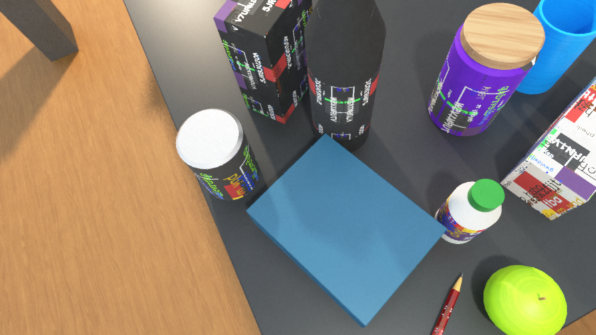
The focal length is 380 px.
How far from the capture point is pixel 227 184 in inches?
17.57

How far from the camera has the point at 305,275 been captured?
0.452m

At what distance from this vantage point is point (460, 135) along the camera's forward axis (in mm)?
499

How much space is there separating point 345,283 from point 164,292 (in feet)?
3.490

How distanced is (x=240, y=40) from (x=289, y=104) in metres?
0.130

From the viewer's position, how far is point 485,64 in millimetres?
383

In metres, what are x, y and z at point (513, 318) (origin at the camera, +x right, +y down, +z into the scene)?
(0.205, 0.144, 0.365)

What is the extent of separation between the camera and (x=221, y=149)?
405 millimetres

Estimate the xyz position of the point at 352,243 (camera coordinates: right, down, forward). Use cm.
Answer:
(5.8, 8.0, 40.5)

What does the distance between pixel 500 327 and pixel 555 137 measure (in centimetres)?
21.0

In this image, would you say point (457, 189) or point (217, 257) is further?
point (217, 257)

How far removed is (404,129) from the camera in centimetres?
51.9

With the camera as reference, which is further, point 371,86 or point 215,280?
point 215,280

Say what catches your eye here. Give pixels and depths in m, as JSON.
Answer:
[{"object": "can", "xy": [218, 153], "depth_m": 0.403}, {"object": "bottle", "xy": [470, 210], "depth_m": 0.377}, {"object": "box", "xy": [267, 52], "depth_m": 0.402}, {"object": "jar", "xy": [485, 67], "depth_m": 0.387}]

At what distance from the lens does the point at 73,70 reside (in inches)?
67.21

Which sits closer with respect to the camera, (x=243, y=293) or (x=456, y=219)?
(x=456, y=219)

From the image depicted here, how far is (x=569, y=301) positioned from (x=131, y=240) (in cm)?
130.4

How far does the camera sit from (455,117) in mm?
471
